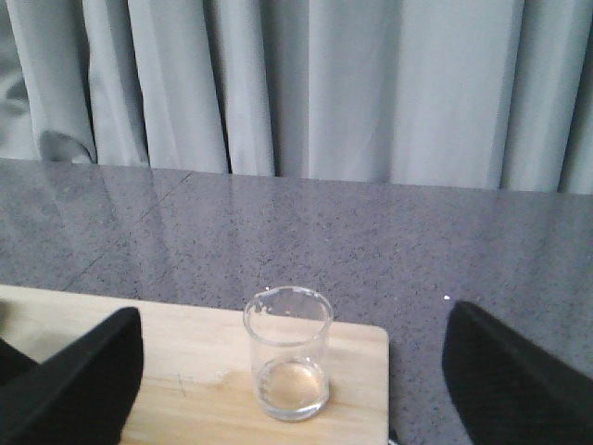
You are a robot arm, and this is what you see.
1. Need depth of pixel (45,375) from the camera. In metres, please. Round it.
0.08 m
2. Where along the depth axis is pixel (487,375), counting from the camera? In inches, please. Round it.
4 in
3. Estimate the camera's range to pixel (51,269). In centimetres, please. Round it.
43 cm
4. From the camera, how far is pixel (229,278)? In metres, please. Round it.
0.41 m
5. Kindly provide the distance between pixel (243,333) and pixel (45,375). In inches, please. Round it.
10 in
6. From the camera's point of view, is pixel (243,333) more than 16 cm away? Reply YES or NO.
YES
